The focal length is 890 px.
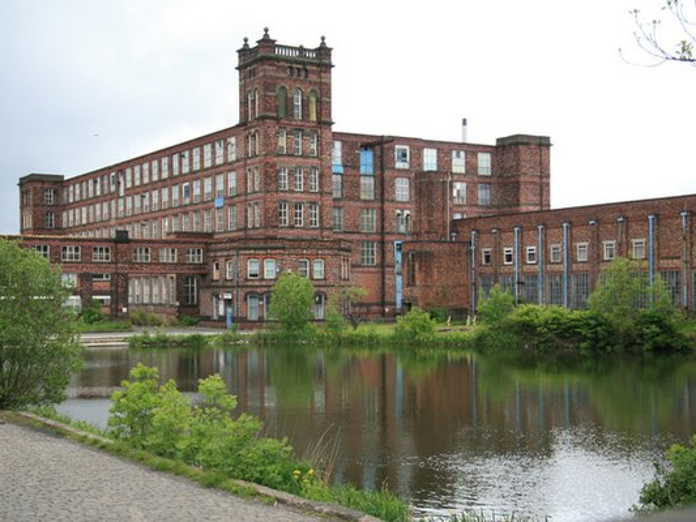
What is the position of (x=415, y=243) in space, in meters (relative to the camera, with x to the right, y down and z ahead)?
(5.08, -1.32, 66.96)

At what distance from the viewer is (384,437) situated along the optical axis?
2138 centimetres

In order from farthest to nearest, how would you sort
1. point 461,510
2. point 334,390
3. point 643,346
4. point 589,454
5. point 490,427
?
point 643,346
point 334,390
point 490,427
point 589,454
point 461,510

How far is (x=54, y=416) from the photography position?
777 inches

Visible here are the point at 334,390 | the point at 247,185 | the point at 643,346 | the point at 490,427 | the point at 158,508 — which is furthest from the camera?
the point at 247,185

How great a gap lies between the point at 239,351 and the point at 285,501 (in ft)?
115

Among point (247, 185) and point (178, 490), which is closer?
point (178, 490)

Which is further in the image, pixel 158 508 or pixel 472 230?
pixel 472 230

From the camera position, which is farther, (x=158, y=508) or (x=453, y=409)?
(x=453, y=409)

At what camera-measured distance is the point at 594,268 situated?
5827 centimetres

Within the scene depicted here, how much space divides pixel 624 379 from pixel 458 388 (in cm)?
735

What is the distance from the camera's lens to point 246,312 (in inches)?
2399

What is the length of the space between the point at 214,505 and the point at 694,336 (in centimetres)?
3932

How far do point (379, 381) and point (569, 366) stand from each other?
10533 mm

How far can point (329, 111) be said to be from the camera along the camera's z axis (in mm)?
65556

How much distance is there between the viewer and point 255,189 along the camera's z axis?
64841 mm

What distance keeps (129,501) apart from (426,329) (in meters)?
38.7

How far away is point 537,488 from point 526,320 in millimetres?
31990

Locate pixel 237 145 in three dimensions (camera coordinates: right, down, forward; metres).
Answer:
(-8.31, -8.66, 66.96)

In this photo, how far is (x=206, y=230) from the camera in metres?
72.4

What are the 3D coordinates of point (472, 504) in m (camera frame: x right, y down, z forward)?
(2.08, 4.08, 15.00)

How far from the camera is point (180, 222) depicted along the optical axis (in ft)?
251

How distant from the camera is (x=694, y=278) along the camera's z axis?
5210 centimetres
